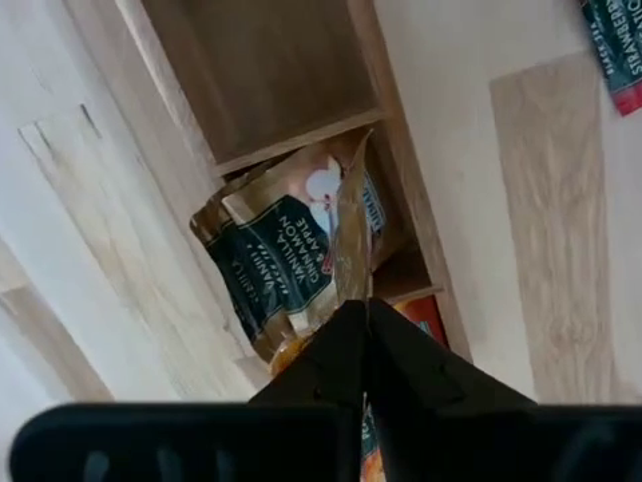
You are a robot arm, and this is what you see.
Could you check if the wooden tray at (284, 67) is closer to the camera than 30 cm? Answer yes or no. Answer: yes
i need the depth for the beige tea sachet at (290, 241)
[centimeters] Answer in a sentence. Answer: The z-distance from the camera to the beige tea sachet at (290, 241) is 16.7 cm.
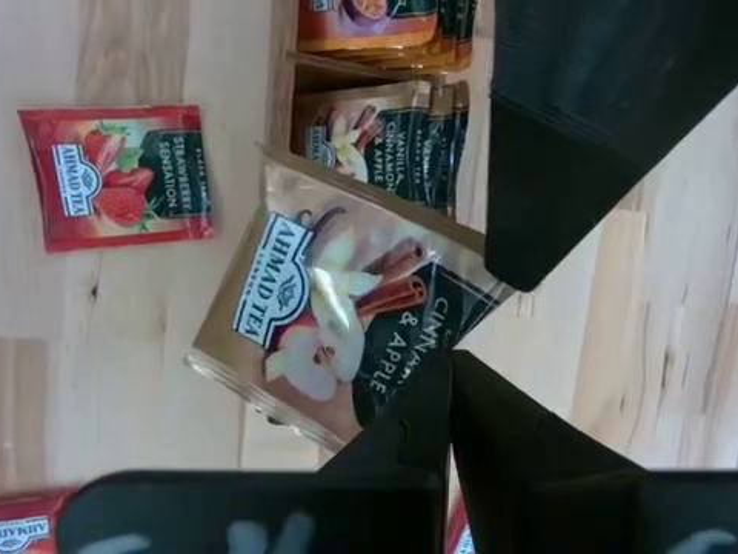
Could you check if the beige sachet at (339, 314) is closer to the camera than 20 cm? Answer yes or no. Answer: yes
i need the depth for the spot at (614, 383)
[centimeters] Answer in a sentence. Answer: The z-distance from the camera to the spot at (614, 383) is 34.6 cm.
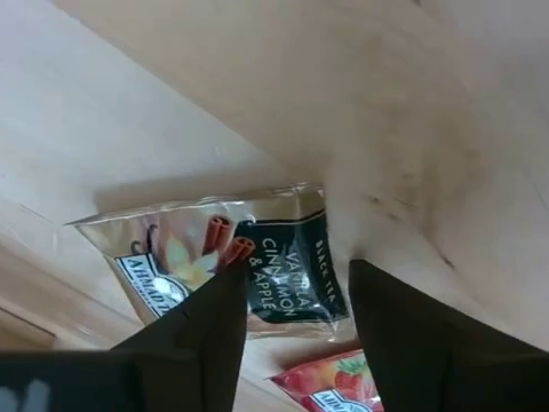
Could you check if the spot at (307, 148) is closer to the camera than 20 cm? Answer yes or no. Answer: yes
i need the depth for the pale beige tea sachet at (178, 243)
[centimeters] Answer in a sentence. Answer: The z-distance from the camera to the pale beige tea sachet at (178, 243) is 10.9 cm.
